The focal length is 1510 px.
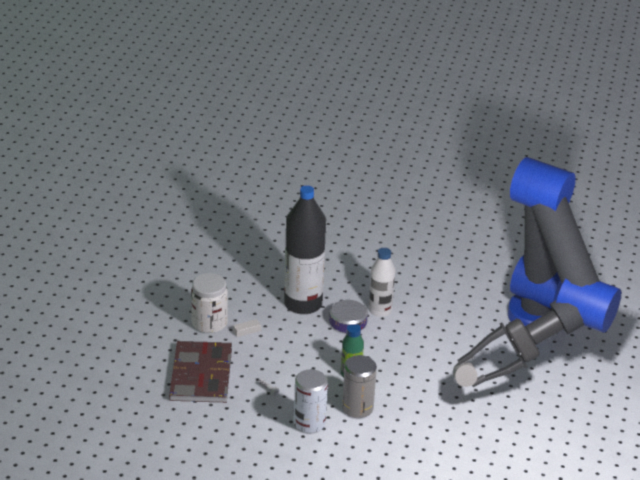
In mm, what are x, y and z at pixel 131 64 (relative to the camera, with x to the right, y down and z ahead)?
(-532, -495, 4256)

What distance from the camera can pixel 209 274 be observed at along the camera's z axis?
3.307m

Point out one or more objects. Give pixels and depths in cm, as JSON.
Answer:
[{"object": "can", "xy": [310, 400], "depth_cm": 302.1}, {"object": "bottle", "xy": [304, 255], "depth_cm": 328.7}]

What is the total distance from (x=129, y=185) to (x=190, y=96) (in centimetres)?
45.4

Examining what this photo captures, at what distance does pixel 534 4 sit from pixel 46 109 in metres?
1.556

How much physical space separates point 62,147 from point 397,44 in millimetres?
1075

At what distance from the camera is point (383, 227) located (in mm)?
3665

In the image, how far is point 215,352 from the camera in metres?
3.247

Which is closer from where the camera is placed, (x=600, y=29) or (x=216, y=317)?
(x=216, y=317)

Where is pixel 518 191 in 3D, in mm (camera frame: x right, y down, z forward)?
(407, -100, 3093)

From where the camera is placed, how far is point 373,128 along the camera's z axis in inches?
158.50

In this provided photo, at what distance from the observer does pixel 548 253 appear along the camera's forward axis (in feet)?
10.564

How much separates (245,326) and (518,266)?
615mm

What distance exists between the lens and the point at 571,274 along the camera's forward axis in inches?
120.52

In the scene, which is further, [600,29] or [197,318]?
[600,29]

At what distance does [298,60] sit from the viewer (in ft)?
14.126

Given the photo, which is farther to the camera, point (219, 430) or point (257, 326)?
point (257, 326)

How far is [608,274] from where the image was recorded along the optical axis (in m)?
3.543
